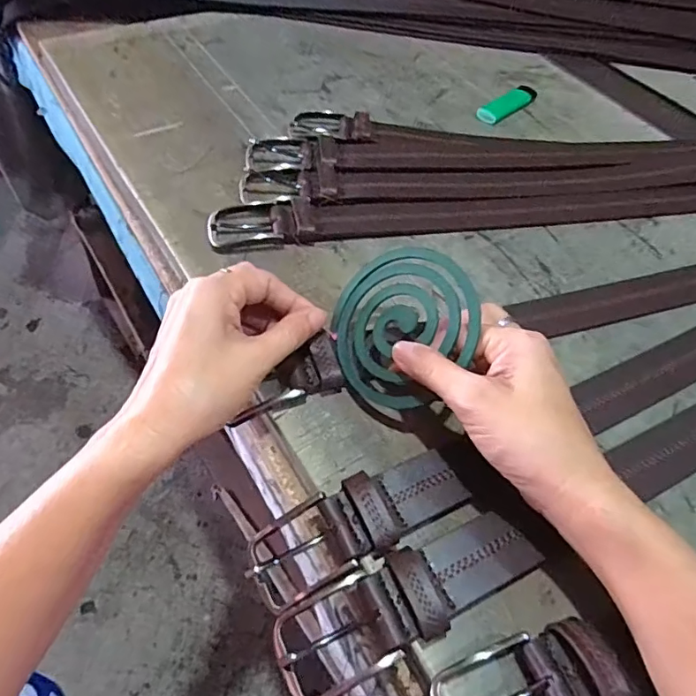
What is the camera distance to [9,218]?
153.2 centimetres

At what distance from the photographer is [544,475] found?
0.780ft

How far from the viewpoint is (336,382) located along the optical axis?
12.61 inches

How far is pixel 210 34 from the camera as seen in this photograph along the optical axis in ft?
1.956

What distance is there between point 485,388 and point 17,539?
0.219m

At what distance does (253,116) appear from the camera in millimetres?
506

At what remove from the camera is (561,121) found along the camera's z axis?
1.804ft

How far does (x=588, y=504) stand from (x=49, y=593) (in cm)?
24.0

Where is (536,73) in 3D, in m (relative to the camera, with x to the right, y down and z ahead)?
(0.222, -0.323, 0.618)

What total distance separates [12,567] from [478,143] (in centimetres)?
49.0

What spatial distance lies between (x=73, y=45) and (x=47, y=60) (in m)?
0.033

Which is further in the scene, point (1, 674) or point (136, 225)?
point (136, 225)

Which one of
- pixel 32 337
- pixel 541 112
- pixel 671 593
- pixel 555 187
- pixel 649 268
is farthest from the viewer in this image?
pixel 32 337

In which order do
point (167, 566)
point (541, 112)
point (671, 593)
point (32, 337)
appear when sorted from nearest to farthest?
point (671, 593), point (541, 112), point (167, 566), point (32, 337)

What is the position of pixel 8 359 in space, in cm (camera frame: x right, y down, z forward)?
(-83.4, 2.9, 129.0)

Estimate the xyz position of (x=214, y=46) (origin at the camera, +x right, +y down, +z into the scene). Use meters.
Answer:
(-0.148, -0.334, 0.582)

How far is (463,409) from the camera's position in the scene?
0.846ft

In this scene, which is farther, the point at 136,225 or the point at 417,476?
the point at 136,225

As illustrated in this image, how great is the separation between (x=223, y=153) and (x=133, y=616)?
900 mm

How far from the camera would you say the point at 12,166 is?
3.065 ft

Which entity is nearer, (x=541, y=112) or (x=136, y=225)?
(x=136, y=225)

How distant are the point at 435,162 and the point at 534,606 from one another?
367mm

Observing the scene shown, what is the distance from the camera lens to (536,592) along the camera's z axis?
0.268 metres
